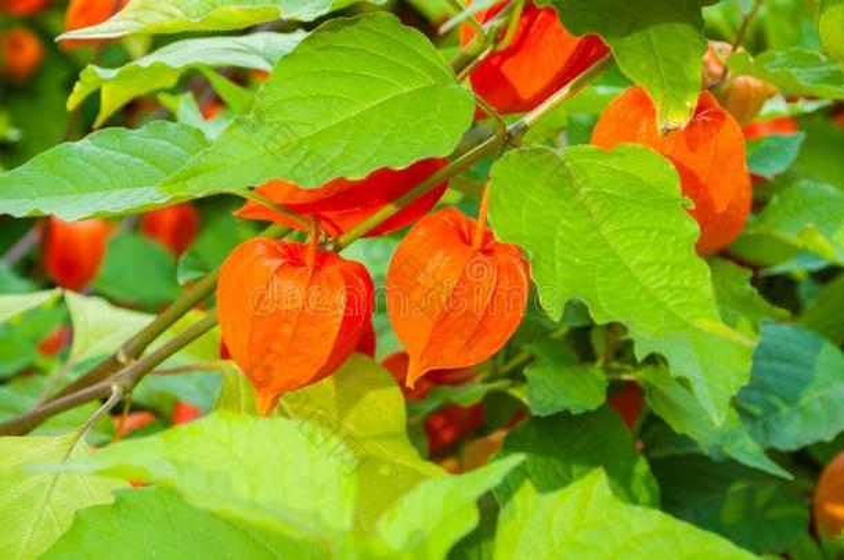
Input: How far is the ribbed orange husk seen at 350,198 from me, looking through this camera?
Output: around 0.563 meters
Input: Guess how far the green stem seen at 472,155 is from the lens.
Output: around 0.559 meters
Input: I'd like to know the distance between the green leaf seen at 339,112 and the green stem seen at 472,155.
Output: around 0.057 meters
